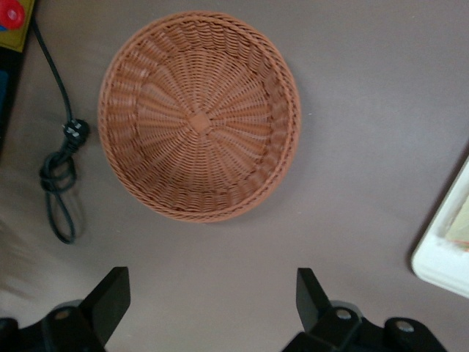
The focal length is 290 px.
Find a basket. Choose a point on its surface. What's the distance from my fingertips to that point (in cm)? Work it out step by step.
Where the fingertips would meet: at (215, 270), depth ≈ 16.3 cm
Basket: at (199, 102), depth ≈ 43.1 cm
Forward = object depth - fingertip depth = 43.1 - 16.3 = 26.8 cm
Right of the fingertips ≈ -4.4 cm
Down from the fingertips ≈ -17.0 cm
Total distance = sqrt(forward^2 + right^2 + down^2) = sqrt(26.8^2 + (-4.4)^2 + (-17.0)^2) = 32.0 cm
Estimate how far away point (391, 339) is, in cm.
9.2
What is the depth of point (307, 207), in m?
0.459
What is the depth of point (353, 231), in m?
0.457
